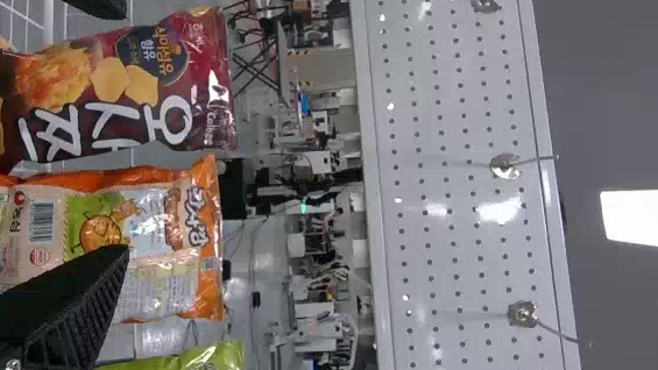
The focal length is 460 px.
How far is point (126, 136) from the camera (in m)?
0.434
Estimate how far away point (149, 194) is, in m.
0.431
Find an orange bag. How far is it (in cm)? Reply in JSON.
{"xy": [153, 232], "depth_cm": 42.3}
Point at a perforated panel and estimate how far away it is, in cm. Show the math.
Position in the image: (444, 144)
Edge pixels: (364, 149), (548, 126)
Apparent span = sqrt((548 - 364)**2 + (149 - 126)**2) = 185 px
Physical span ~ 19.1 cm
Depth = focal length * physical span / apparent span = 460 * 19.1 / 185 = 47.5 cm
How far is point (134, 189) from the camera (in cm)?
42.9
